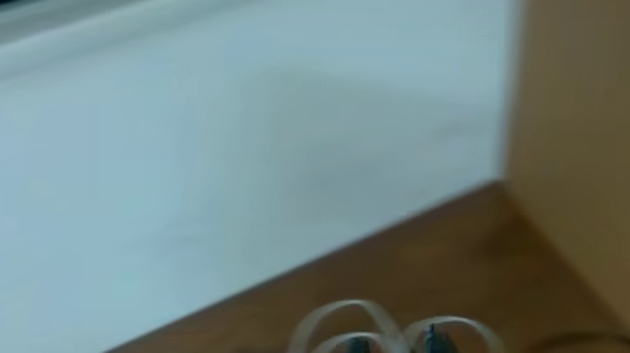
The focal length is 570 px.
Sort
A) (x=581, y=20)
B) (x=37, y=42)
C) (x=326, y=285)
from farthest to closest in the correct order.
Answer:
(x=326, y=285) → (x=581, y=20) → (x=37, y=42)

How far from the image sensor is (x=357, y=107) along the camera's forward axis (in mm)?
582

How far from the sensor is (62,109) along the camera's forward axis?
46.9 centimetres

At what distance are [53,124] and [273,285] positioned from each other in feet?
1.071

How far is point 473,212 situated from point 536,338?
0.190 meters

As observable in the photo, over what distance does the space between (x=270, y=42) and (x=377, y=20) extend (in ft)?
0.336

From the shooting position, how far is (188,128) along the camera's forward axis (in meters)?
0.522

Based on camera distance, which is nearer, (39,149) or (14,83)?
(14,83)

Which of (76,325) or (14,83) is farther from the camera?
(76,325)

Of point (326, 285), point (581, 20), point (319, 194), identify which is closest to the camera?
point (581, 20)

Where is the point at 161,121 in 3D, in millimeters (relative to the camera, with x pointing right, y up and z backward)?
(-129, 47, -508)

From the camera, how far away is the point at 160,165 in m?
0.534

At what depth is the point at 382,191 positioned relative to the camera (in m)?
0.683

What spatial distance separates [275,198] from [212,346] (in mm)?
190

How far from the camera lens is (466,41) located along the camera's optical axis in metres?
0.578

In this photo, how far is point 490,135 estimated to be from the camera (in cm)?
69.8

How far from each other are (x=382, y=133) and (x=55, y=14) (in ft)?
1.063

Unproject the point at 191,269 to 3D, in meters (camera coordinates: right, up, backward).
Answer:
(-0.132, -0.102, -0.638)

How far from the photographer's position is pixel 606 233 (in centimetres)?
56.0

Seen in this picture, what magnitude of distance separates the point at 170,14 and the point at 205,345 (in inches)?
14.89

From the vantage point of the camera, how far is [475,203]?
74.2 centimetres

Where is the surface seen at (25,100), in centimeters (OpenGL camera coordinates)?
(-21.3, 5.6, -45.3)
